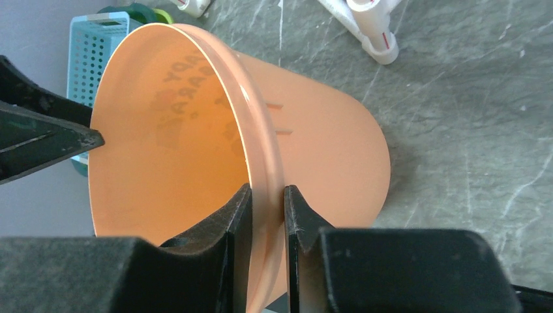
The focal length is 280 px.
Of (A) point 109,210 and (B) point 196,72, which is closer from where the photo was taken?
(B) point 196,72

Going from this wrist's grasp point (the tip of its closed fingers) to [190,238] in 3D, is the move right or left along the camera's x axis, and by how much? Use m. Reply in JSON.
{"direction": "left", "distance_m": 0.019}

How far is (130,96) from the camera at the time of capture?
265mm

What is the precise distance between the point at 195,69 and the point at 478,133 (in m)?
0.348

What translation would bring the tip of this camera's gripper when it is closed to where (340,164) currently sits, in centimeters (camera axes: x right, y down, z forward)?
(5.1, -1.1, 6.9)

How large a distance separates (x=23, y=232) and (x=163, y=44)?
2.174ft

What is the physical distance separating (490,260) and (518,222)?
404 millimetres

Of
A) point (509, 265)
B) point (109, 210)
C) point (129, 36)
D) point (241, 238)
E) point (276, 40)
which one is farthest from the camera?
point (276, 40)

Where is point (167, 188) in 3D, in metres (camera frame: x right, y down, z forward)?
(-0.119, 0.035, 0.296)

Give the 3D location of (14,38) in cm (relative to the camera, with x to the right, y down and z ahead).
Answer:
(-56.1, -24.5, 58.9)

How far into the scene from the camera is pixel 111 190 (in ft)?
0.912

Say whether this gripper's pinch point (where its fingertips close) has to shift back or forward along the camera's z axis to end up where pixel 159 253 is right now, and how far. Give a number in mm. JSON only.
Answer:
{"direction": "back", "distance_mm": 108}

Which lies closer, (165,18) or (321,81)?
(321,81)

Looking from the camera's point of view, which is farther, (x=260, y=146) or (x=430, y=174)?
(x=430, y=174)

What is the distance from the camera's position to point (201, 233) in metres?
0.083

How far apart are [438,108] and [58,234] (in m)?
0.838

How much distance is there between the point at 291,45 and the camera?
19.33 inches

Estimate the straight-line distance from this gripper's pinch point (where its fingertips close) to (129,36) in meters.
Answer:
0.164

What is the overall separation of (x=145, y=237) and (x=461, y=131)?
1.304ft

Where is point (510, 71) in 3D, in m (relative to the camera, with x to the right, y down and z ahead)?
(0.283, -0.103, 0.345)

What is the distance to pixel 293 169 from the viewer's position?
16.3cm

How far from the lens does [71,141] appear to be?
244 mm

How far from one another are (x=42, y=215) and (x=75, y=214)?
2.68 inches

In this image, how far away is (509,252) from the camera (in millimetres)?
337

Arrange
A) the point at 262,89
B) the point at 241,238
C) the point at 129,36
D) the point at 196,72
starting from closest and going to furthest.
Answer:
the point at 241,238 → the point at 262,89 → the point at 129,36 → the point at 196,72

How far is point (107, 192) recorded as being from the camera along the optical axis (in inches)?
10.89

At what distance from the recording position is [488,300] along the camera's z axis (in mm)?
29
